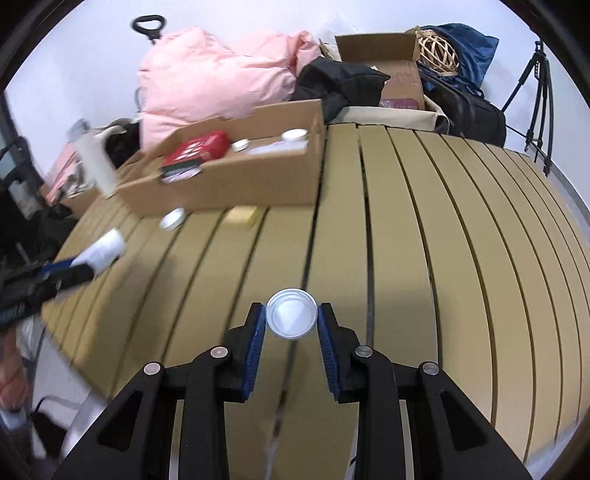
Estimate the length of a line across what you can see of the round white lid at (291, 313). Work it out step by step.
Actual size ≈ 2.9 cm
Edge pixels: (291, 288), (291, 340)
Size in pixels = 340 - 288 = 52 px
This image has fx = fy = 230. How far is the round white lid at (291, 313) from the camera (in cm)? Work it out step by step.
Distance = focal length × actual size / size in pixels = 230 × 2.9 / 52 = 12.8 cm
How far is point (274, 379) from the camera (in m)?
0.148
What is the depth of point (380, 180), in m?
0.262
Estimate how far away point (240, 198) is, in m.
0.252
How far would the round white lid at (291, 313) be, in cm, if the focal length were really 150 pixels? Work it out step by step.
Distance = focal length × actual size / size in pixels = 150 × 2.9 / 52 = 8.4 cm
